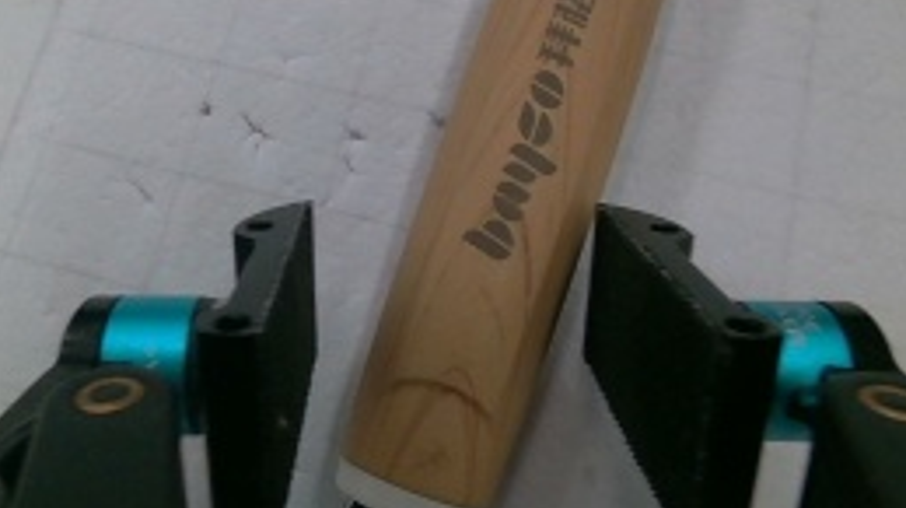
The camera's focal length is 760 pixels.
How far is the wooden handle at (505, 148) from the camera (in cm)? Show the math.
Physical size ≈ 2.2 cm
Endpoints: (447, 129), (603, 181)
Size in the image = √((603 - 447)² + (181 - 129)²) = 164 px
Depth = focal length × physical size / size in the image = 760 × 2.2 / 164 = 10.2 cm
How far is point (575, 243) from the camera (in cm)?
9.8
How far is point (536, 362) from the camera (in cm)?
10.1
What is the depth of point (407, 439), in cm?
9.6
